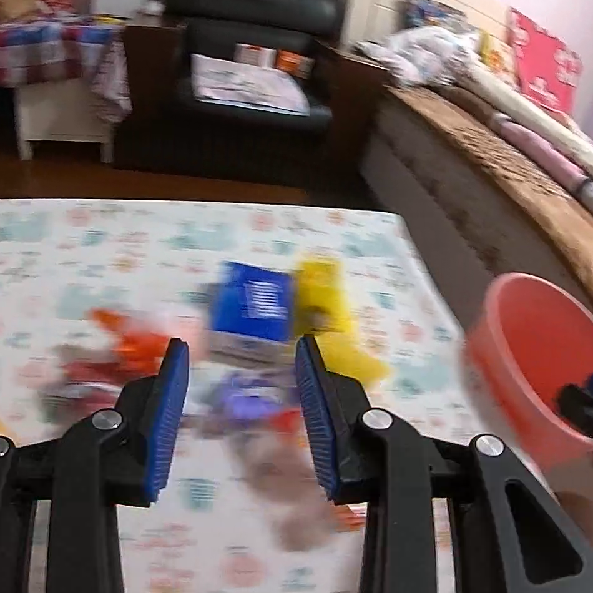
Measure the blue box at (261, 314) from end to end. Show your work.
True size ≈ 5.6 cm
Opposite edges: (212, 304), (289, 320)
Size in pixels = sqrt((289 - 212)^2 + (320 - 304)^2) = 79 px
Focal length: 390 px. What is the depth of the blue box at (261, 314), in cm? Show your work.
Distance from the camera = focal length * true size / size in pixels = 390 * 5.6 / 79 = 27.6 cm
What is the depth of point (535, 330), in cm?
36.4
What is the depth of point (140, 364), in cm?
21.1
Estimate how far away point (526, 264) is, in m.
0.644
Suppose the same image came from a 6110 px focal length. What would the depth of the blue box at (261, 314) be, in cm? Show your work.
Distance from the camera = focal length * true size / size in pixels = 6110 * 5.6 / 79 = 433.1 cm
